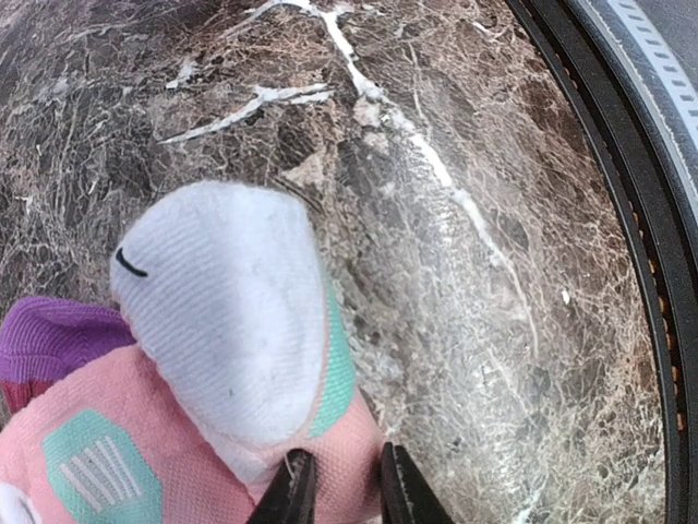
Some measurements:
1. If the left and right halves of the photo were swapped, would the black rail located at (x=644, y=217) end up in the right half?
no
2. If a waterline drawn on the image rose steadily from its bottom edge, which of the salmon-pink sock located at (x=119, y=437) or the black rail located at (x=644, y=217) would it reach last?
the black rail
3. Turn this picture upside down. Is the black rail located at (x=644, y=217) then on the right or left of the salmon-pink sock located at (x=119, y=437)?
left
4. If you rotated this photo by 180 degrees, would the black rail located at (x=644, y=217) be the lower of the two, compared with the salmon-pink sock located at (x=119, y=437)?
yes
